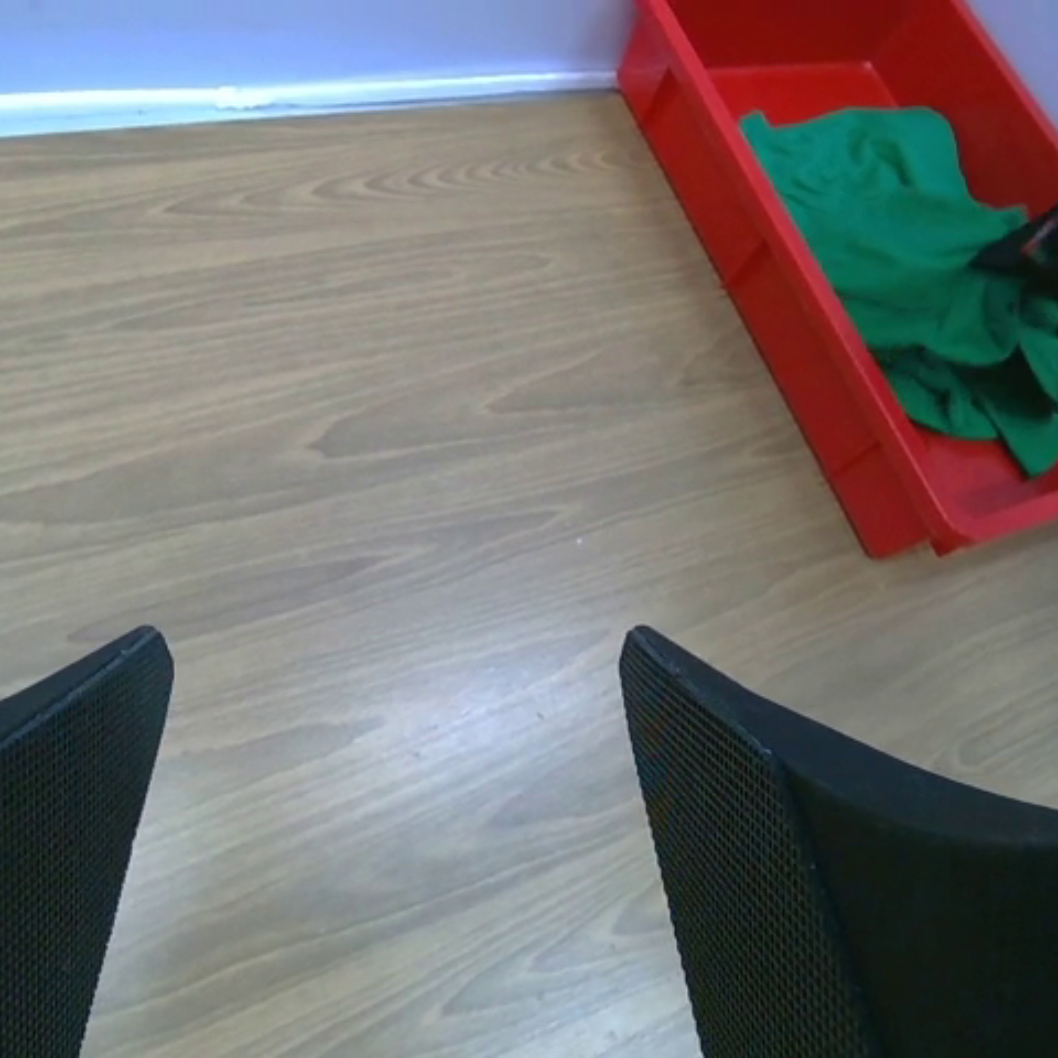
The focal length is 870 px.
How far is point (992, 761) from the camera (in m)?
0.49
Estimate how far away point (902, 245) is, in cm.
59.4
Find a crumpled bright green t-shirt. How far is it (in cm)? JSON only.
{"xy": [918, 245], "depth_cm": 59.5}
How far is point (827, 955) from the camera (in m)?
0.07
